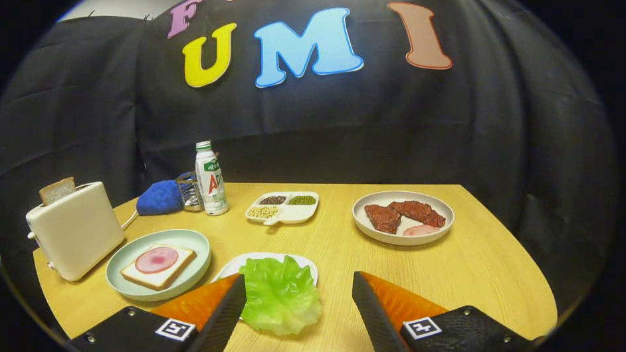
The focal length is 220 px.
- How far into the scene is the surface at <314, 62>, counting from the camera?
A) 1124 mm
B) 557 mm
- B
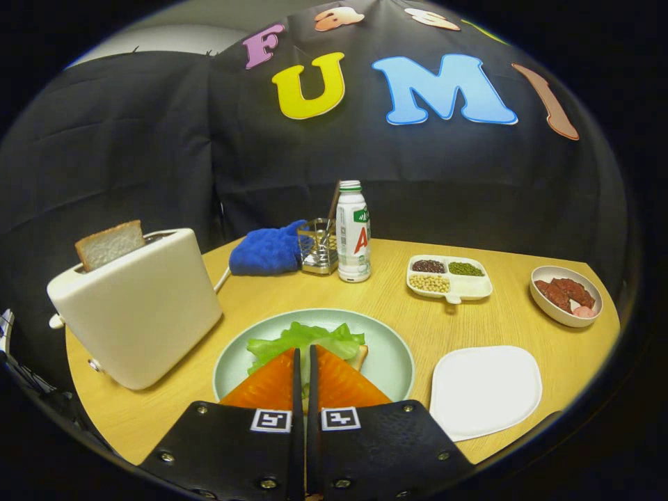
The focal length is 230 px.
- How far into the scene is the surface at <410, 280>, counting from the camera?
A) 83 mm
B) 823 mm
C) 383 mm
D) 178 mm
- C
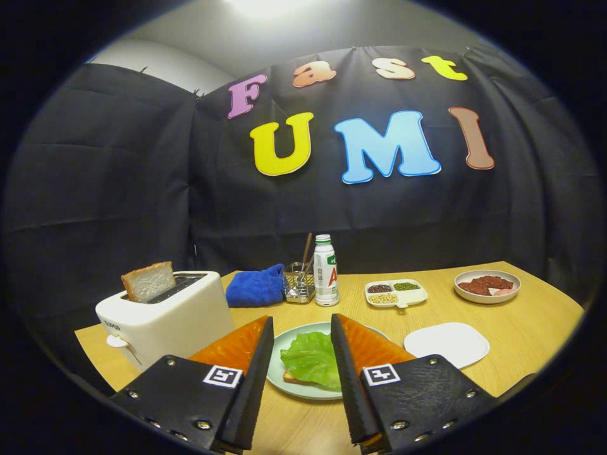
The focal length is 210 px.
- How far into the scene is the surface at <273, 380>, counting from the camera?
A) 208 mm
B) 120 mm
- A
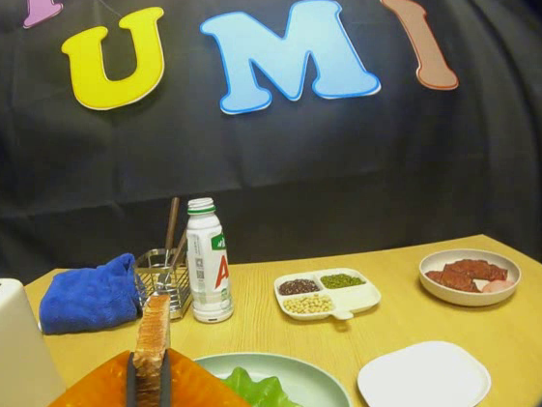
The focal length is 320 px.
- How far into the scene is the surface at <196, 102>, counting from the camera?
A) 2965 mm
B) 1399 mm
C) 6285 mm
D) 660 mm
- D
